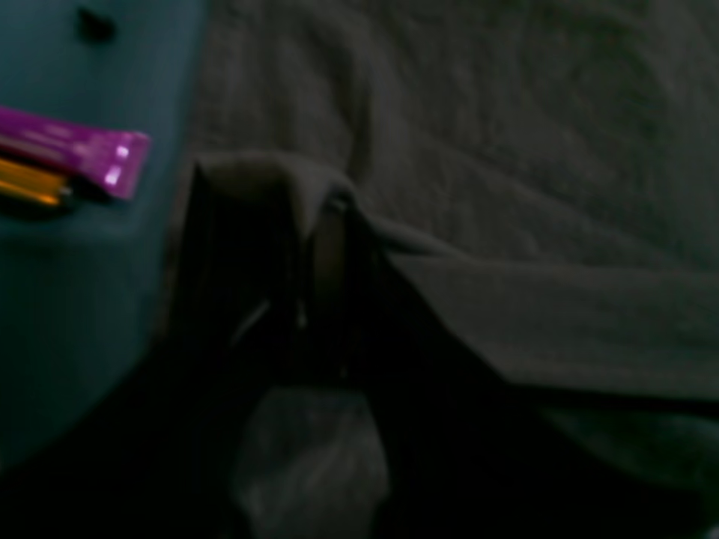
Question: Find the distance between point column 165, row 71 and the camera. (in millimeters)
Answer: 156 millimeters

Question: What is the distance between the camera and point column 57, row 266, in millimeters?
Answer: 133 millimeters

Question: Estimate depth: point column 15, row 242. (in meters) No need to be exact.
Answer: 0.13 meters

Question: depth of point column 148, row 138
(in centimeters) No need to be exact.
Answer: 15 centimeters

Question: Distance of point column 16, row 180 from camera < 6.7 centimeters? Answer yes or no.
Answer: No

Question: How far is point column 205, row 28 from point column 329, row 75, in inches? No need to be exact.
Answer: 2 inches

